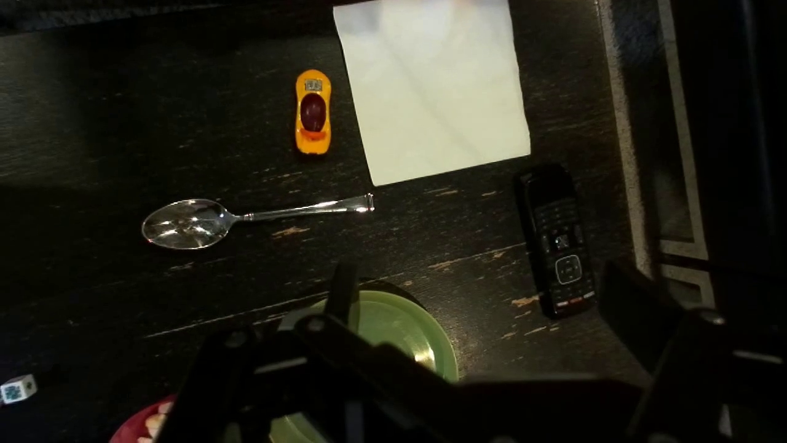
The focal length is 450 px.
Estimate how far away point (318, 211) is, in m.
0.416
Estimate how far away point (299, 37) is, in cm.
40.9
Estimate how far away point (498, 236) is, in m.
0.451
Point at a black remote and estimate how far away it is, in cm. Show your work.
Position in the image: (558, 256)
Opposite edges: (539, 165), (570, 313)
Size in pixels = √((570 − 539)² + (313 − 165)²) = 151 px
Physical size ≈ 15.0 cm
Distance = focal length × physical size ÷ size in pixels = 450 × 15.0 ÷ 151 = 44.7 cm
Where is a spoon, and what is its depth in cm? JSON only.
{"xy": [192, 222], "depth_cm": 38.9}
